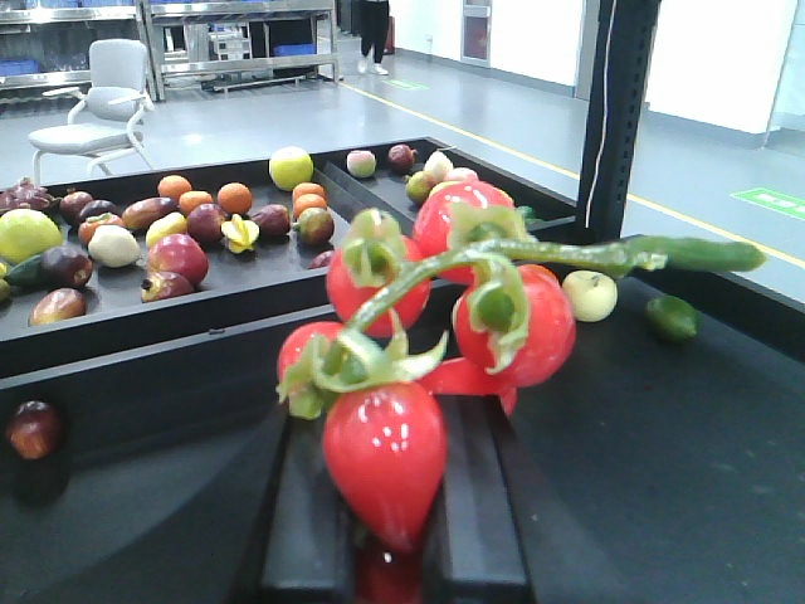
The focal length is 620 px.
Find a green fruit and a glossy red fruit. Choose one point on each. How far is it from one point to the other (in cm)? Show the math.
Green fruit: pixel (672, 317), depth ≈ 90.2 cm
Glossy red fruit: pixel (384, 441), depth ≈ 8.9 cm
Gap in the image plane ≈ 41.2 cm
Depth gap = 90.2 - 8.9 = 81.3 cm
Total distance = √(gap in the image plane² + depth gap²) = √(41.2² + 81.3²) = 91.1 cm
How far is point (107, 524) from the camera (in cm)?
64.8
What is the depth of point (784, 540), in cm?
60.6
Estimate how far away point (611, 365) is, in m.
0.88
